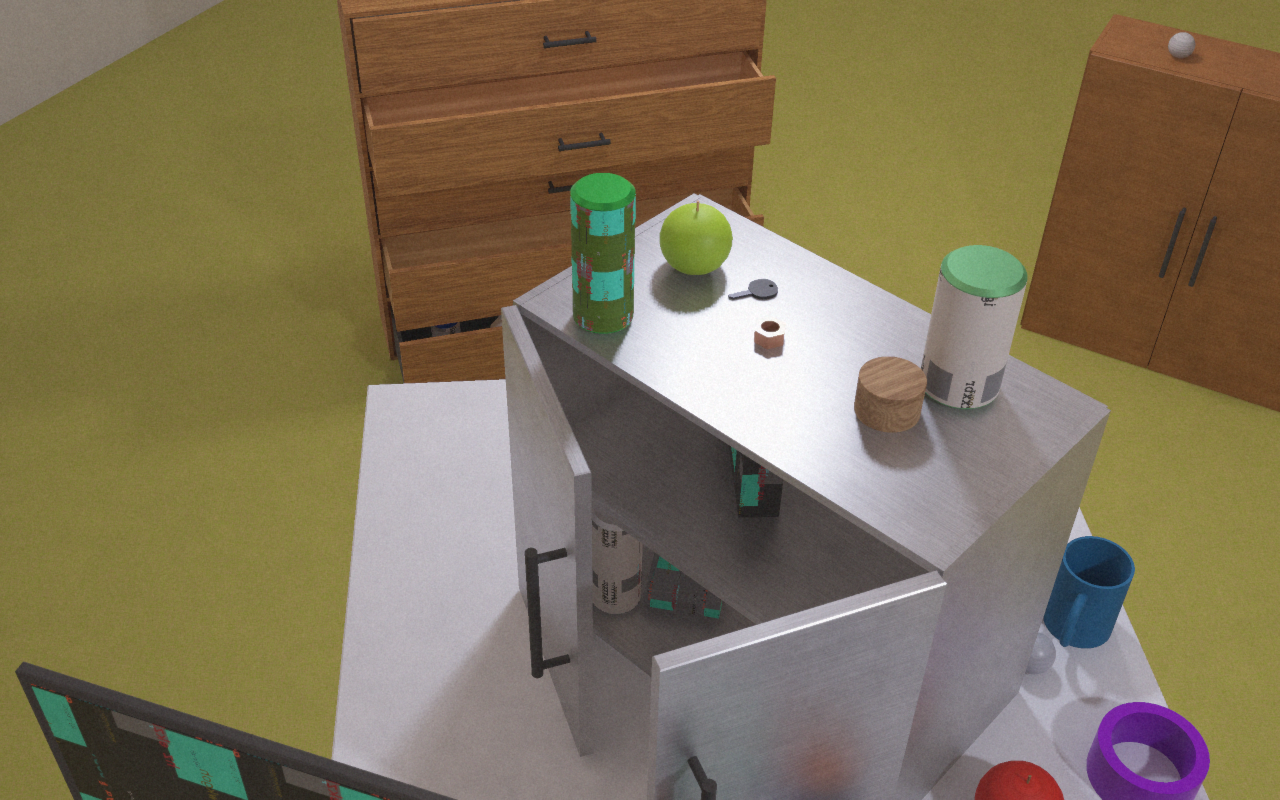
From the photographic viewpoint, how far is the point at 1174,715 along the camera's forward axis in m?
1.30

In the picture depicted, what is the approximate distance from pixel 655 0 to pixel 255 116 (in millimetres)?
1582

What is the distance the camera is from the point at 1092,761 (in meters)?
1.30

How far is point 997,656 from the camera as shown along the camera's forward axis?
123.9cm

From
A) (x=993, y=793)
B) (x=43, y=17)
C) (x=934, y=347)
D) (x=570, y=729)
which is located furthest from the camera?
(x=43, y=17)

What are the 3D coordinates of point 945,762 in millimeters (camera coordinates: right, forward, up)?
(284, 1285, -337)

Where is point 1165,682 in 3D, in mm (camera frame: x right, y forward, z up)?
(910, 2393, -489)

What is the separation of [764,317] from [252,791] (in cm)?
60.0

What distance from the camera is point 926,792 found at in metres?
1.29

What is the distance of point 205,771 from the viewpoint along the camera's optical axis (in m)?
0.83

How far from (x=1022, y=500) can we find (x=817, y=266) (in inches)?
12.53

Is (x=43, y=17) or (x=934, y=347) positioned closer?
(x=934, y=347)

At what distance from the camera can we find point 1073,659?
1.41 m

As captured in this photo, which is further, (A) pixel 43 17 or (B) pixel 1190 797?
(A) pixel 43 17

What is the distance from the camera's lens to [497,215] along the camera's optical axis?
111.11 inches

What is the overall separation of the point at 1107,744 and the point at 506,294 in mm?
1781

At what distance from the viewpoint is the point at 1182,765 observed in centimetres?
130.4

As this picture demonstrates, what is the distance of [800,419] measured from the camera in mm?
1113

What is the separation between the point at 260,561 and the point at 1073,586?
1.65 meters

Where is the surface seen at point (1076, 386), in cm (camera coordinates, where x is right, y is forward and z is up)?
(94.1, 297.7, 2.9)

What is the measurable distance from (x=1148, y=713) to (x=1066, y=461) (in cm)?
35.2

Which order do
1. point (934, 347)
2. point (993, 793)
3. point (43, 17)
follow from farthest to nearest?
1. point (43, 17)
2. point (993, 793)
3. point (934, 347)
